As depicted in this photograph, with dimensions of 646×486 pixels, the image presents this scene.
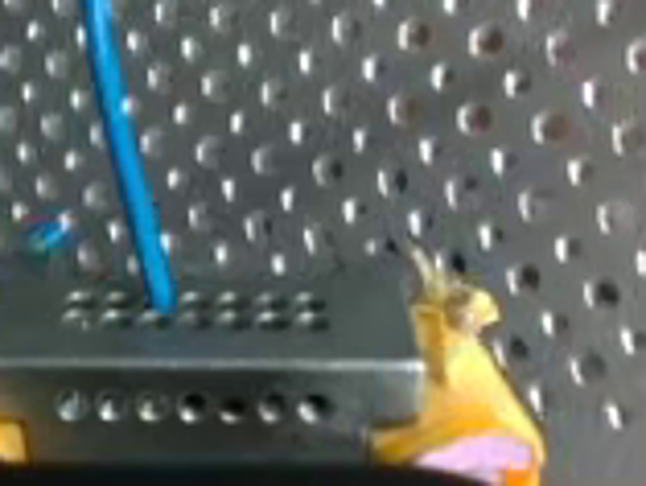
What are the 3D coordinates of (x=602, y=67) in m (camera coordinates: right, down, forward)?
(0.069, -0.043, 0.316)

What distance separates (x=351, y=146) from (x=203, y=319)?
22.9 cm

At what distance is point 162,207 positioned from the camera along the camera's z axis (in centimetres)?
37.7

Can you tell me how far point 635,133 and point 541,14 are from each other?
0.038 metres

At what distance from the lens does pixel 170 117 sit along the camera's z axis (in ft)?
1.223

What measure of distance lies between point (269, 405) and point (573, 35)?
22.3cm

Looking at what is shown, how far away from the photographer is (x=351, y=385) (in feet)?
0.382

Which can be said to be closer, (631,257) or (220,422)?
(220,422)

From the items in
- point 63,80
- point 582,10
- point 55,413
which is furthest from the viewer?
point 63,80

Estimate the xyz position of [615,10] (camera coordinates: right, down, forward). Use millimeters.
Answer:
(72, -58, 317)

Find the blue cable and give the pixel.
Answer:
(113,63)

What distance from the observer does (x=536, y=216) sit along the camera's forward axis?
32.9 cm

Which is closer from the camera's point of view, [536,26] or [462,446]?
[462,446]

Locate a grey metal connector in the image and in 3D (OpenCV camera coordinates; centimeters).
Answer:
[187,397], at (-1.3, 1.5, 11.6)

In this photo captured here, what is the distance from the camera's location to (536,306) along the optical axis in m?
0.329

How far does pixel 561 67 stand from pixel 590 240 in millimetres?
44

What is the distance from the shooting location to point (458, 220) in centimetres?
33.6

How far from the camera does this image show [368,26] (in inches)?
13.46

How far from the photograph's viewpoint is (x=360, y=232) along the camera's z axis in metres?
0.349
